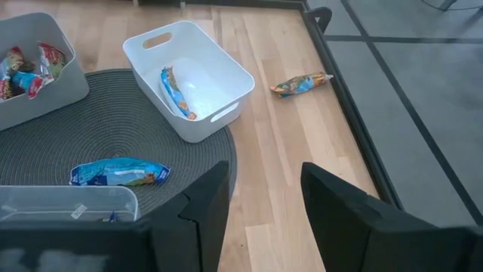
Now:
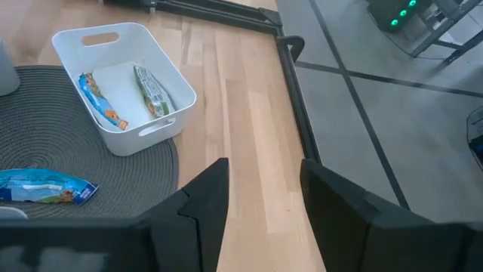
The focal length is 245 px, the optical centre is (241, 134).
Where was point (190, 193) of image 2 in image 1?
on the gripper
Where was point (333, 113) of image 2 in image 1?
[361, 83]
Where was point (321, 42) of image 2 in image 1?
[339, 11]
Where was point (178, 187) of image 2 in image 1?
[238, 163]
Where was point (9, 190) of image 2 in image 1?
[105, 176]
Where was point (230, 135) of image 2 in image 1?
[275, 111]
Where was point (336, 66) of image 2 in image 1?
[358, 34]
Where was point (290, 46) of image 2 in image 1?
[317, 18]
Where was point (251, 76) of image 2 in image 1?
[285, 54]
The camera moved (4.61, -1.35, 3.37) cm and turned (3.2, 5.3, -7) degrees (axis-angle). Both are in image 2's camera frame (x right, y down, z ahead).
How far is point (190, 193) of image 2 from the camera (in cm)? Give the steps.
Match in image 1: it moves with the camera, so can't triangulate
Depth ≈ 7.3 cm
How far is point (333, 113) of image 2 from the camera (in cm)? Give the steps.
Match in image 1: (361, 83)
Lens distortion: small
Corrected for the turn = (361, 83) rotated by (-3.2, -5.3, 7) degrees = (337, 112)
Disparity in x = 337 - 333 = 4 px, too small to triangulate
Depth ≈ 191.6 cm
